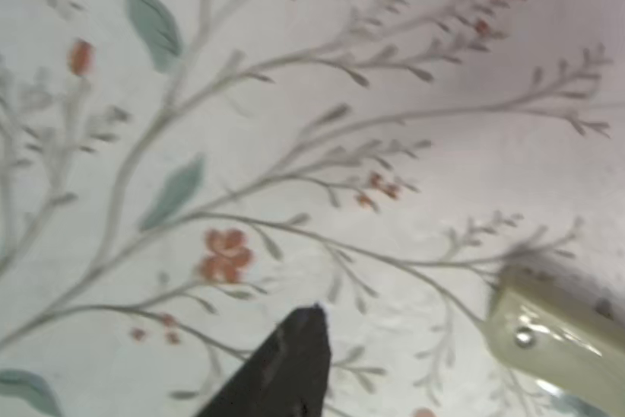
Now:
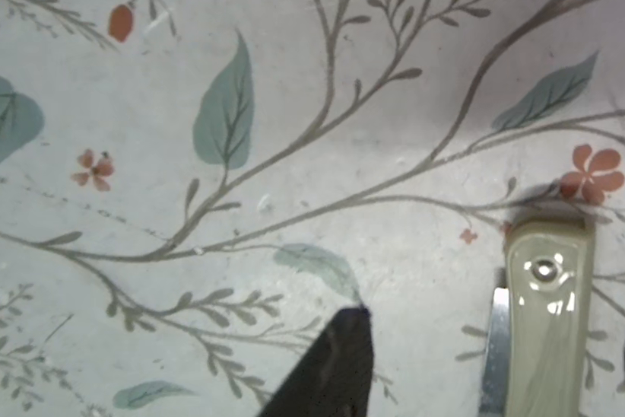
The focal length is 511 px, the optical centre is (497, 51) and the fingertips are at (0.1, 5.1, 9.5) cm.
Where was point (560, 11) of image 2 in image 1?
[168, 122]
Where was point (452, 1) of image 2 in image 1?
[86, 133]
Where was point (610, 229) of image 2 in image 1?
[252, 303]
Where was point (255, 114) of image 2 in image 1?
out of view
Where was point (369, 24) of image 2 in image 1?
[30, 165]
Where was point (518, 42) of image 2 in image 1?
[144, 155]
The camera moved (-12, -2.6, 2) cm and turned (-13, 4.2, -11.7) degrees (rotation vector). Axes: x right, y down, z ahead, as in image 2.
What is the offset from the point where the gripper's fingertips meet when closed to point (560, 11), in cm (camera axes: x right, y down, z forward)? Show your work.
Same point in image 1: (168, 122)
Lens distortion: small
Without the rotation = (168, 122) rotated by (13, -4.2, 11.7) degrees = (113, -70)
Shift in x = 113 - 560 = -447 px
Pixels from centre = 113 - 497 = -384 px
Depth = (focal length × move right - pixels from centre × move ahead) / shift = (511 × (-12) - (-384) × 2) / (-447) = (-6132 - (-768)) / (-447) = -5364 / (-447) = 12.0 cm
Right of the camera = (x - centre x) × depth / focal length = (560 - 497) × 12.0 / 511 = 1.5 cm
Down from the camera = (y - centre y) × depth / focal length = (11 - 51) × 12.0 / 511 = -0.9 cm
Offset = (right, down, depth) - fingertips = (1.5, -0.9, 12.0) - (0.1, 5.1, 9.5) = (1.4, -6.0, 2.5) cm
Between the fingers? no
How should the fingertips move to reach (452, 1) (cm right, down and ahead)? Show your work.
Same point in image 1: (86, 133)
Lens distortion: small
Without the rotation = (86, 133) rotated by (13, -4.2, 11.7) degrees = (20, -77)
Shift in x = 20 - 452 = -432 px
Pixels from centre = 20 - 497 = -477 px
Depth = (focal length × move right - pixels from centre × move ahead) / shift = (511 × (-12) - (-477) × 2) / (-432) = (-6132 - (-954)) / (-432) = -5178 / (-432) = 12.0 cm
Right of the camera = (x - centre x) × depth / focal length = (452 - 497) × 12.0 / 511 = -1.1 cm
Down from the camera = (y - centre y) × depth / focal length = (1 - 51) × 12.0 / 511 = -1.2 cm
Offset = (right, down, depth) - fingertips = (-1.1, -1.2, 12.0) - (0.1, 5.1, 9.5) = (-1.2, -6.3, 2.5) cm
Between the fingers? no
